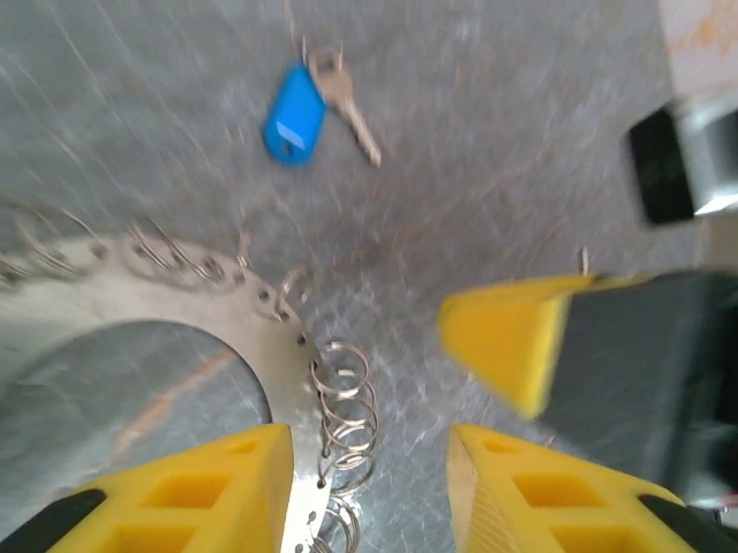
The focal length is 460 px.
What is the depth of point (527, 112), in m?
0.30
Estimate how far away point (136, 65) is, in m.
0.15
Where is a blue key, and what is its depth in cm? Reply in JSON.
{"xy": [293, 126], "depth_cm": 18.1}
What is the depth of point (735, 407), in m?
0.12
